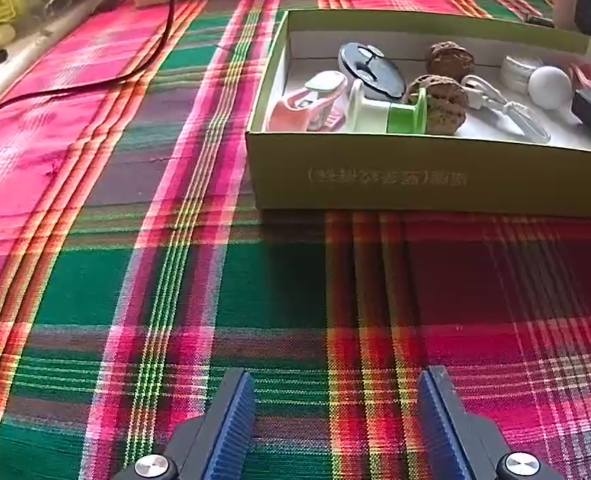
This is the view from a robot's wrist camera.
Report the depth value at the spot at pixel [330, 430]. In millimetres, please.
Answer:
roughly 116mm
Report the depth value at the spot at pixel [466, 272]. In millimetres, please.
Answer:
roughly 150mm
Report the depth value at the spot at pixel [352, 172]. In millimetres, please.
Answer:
roughly 158mm
